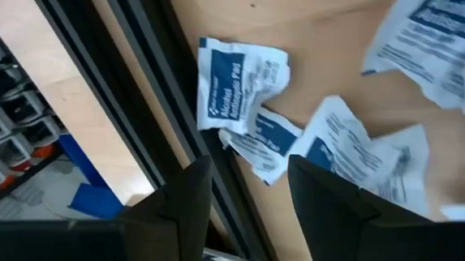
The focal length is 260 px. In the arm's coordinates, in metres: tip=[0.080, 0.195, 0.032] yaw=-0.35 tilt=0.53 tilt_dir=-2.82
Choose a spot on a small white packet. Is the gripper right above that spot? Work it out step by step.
Small white packet: pixel (244, 71)
Spot straight below the gripper: (275, 111)
Error right in the picture ≈ -0.017 m
Error up in the picture ≈ 0.020 m
Picture right, in the arm's axes = (cos(yaw), sin(yaw)) = (cos(-0.35), sin(-0.35)) = (0.939, -0.343)
Picture up, in the arm's axes = (-sin(yaw), cos(yaw)) = (0.343, 0.939)
Move = error right × picture right + error up × picture up = -0.017 × (0.939, -0.343) + 0.020 × (0.343, 0.939) = (-0.009, 0.025) m
New position = tip + move = (0.080, 0.195) + (-0.009, 0.025) = (0.071, 0.220) m
Length of the move = √((-0.009)² + 0.025²) = 0.027 m
Lined up (within 0.02 m)? 0.027 ≥ 0.02, so no
